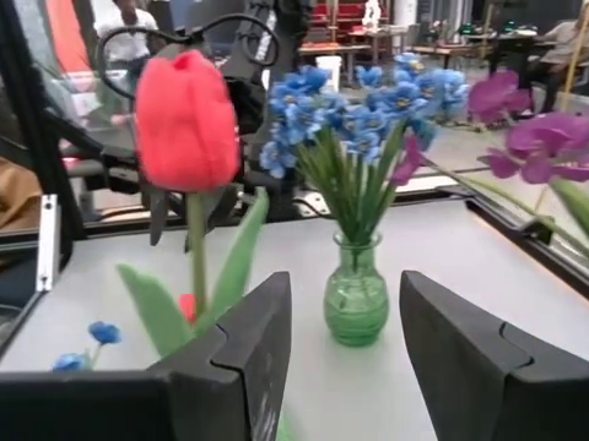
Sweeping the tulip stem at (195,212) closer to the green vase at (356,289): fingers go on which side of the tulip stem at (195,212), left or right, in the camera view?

left

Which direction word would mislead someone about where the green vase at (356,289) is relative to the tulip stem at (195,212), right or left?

left

